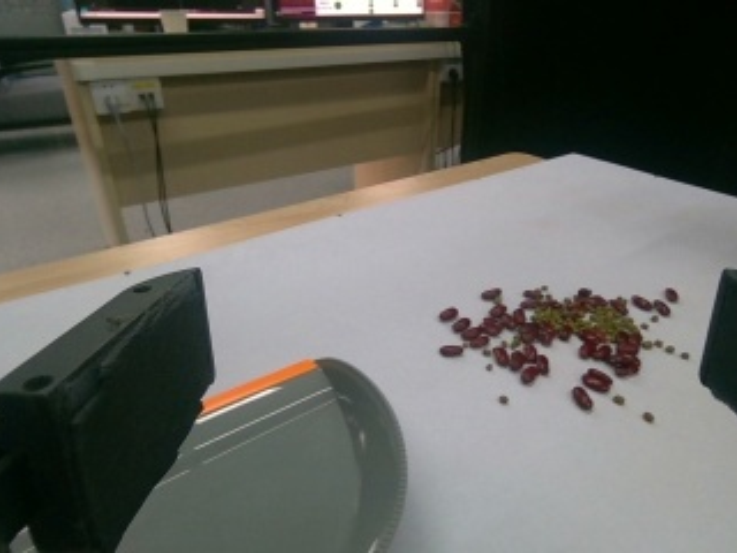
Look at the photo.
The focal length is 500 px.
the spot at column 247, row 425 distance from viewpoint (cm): 25.6
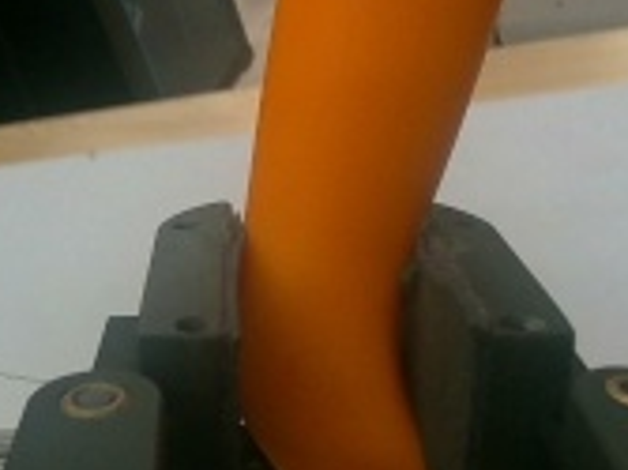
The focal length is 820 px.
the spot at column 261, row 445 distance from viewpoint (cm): 9.8
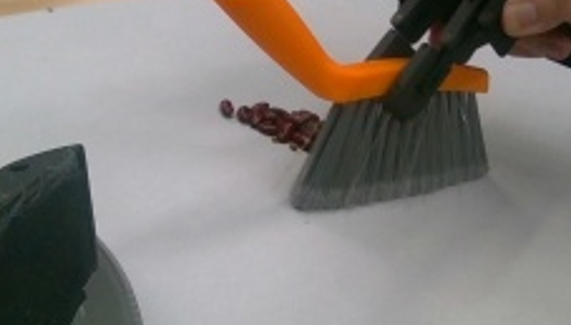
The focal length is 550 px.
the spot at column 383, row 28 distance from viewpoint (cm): 56.2
